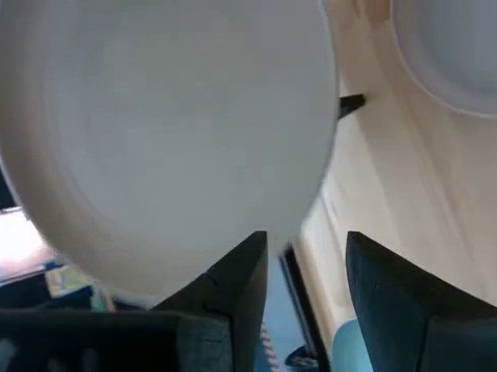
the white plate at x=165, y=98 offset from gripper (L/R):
left 77 mm
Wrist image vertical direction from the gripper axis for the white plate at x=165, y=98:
up
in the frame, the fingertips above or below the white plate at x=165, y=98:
below
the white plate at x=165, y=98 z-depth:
193 mm
